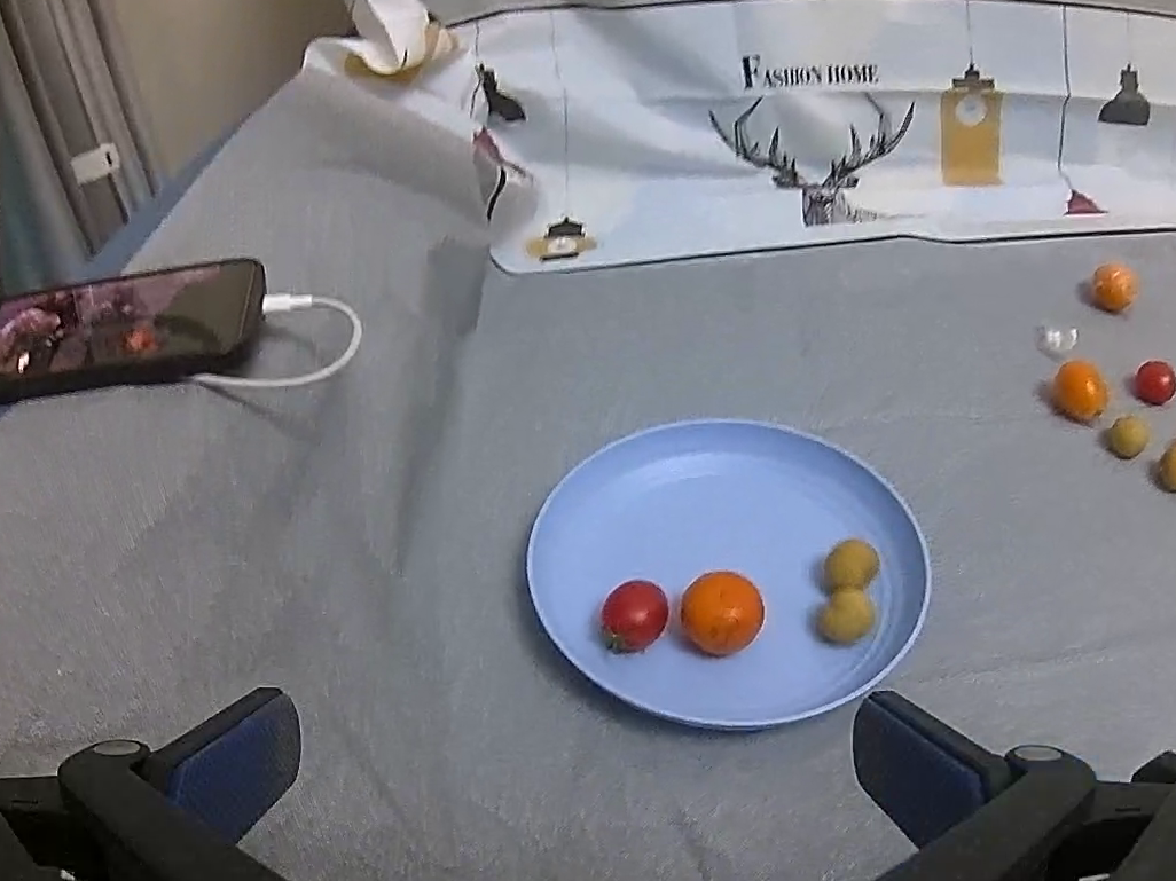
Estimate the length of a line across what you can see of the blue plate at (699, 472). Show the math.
Real span ≈ 20.3 cm
Edge pixels: (525, 575), (932, 575)
Apparent span = 932 - 525 = 407 px
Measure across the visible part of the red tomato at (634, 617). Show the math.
Real span ≈ 3.4 cm
Edge pixels: (634, 580), (634, 652)
Apparent span = 652 - 580 = 72 px
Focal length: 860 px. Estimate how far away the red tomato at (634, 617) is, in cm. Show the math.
Depth = focal length · real span / apparent span = 860 · 3.4 / 72 = 40.6 cm
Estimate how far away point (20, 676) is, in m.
0.233
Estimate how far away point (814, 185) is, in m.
0.733
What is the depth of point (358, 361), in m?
0.425
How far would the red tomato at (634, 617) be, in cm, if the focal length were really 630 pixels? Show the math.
Depth = focal length · real span / apparent span = 630 · 3.4 / 72 = 29.8 cm
